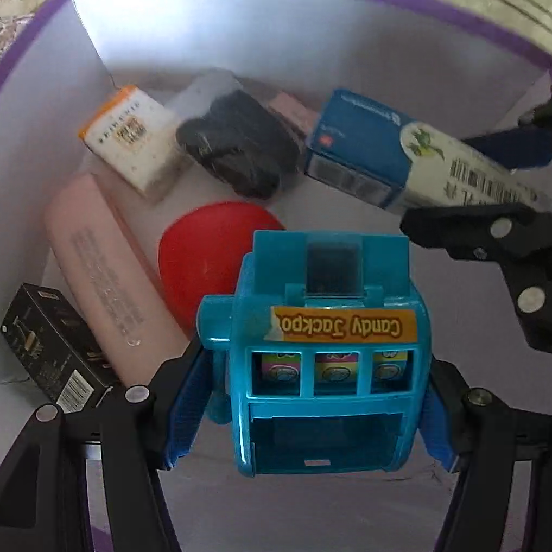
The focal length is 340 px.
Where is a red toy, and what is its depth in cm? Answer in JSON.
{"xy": [202, 251], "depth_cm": 14.7}
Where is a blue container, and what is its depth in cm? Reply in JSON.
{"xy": [323, 331], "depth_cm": 7.5}
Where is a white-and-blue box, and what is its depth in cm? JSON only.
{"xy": [368, 150], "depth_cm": 11.2}
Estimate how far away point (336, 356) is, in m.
0.07
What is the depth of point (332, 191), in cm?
20.8
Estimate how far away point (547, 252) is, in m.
0.07
